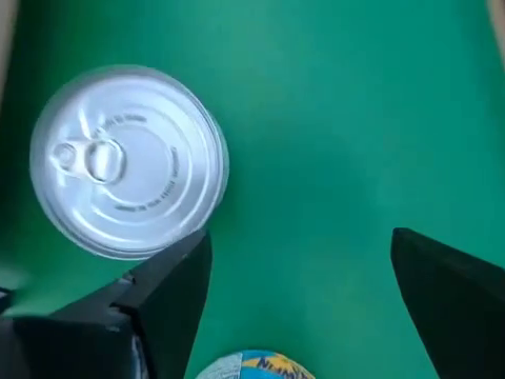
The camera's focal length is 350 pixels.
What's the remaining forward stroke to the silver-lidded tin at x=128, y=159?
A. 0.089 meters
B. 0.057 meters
B
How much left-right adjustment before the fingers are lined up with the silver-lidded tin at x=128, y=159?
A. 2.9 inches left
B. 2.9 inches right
A
